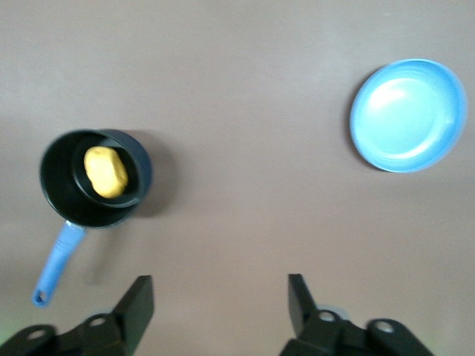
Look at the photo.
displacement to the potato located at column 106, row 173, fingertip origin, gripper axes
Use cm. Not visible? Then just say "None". 21.8 cm left, then 3.1 cm up, then 34.3 cm forward
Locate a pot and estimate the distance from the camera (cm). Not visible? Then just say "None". column 50, row 153, 46.5 cm
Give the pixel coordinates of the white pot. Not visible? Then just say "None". None
